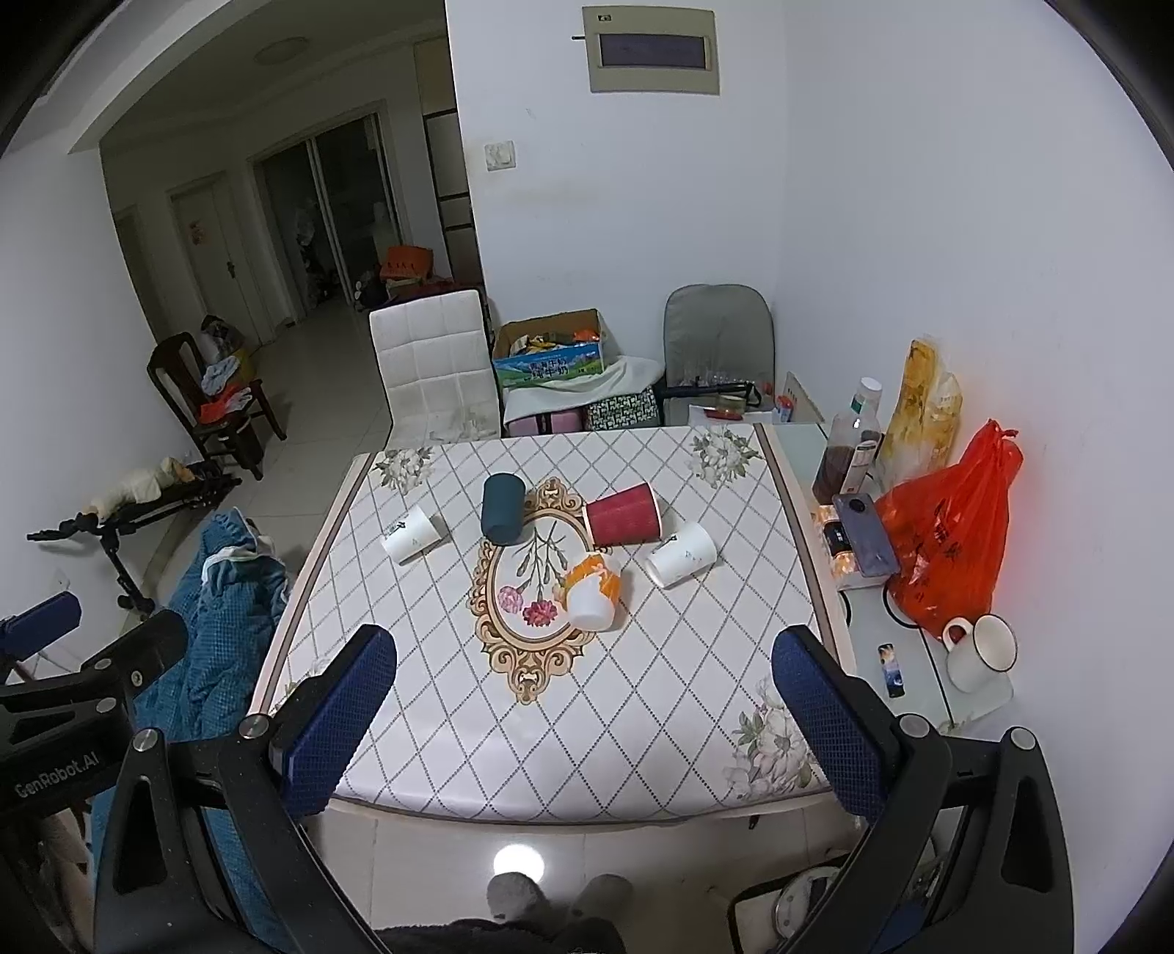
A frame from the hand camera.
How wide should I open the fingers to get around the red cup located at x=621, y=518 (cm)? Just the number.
11.5
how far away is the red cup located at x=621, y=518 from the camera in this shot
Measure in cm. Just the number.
69.8
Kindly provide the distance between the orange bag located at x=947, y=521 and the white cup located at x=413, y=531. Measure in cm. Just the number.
84.7
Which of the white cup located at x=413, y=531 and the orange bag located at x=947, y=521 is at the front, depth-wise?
orange bag
